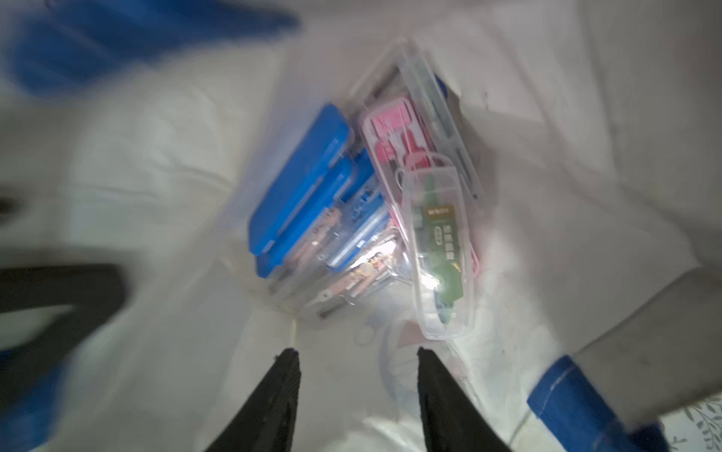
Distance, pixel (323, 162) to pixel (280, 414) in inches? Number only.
6.8

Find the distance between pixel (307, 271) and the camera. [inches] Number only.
10.7

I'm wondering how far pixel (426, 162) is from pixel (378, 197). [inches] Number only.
2.4

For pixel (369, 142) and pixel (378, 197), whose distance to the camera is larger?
pixel (378, 197)

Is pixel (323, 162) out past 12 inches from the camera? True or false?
False

